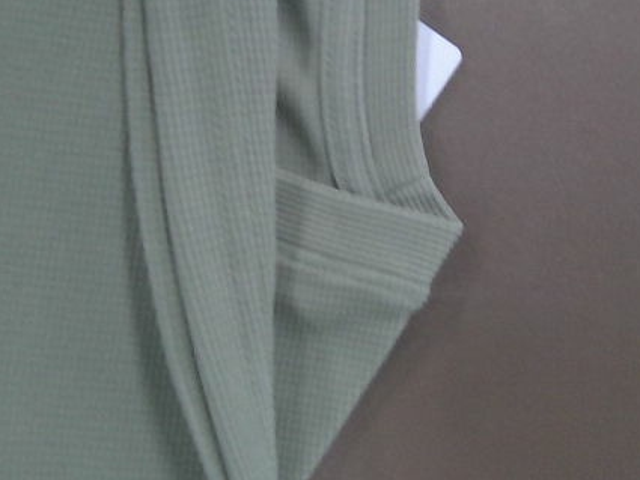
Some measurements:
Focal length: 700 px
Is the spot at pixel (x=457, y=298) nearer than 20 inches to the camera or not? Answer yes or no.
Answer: yes
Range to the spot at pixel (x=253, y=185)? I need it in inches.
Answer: 7.2 inches
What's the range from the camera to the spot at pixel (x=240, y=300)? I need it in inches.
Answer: 7.2 inches
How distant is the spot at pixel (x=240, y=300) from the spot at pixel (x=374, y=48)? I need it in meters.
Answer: 0.077 meters
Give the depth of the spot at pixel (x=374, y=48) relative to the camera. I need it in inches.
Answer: 7.4 inches
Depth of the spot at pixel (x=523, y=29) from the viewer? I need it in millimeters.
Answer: 196 millimeters
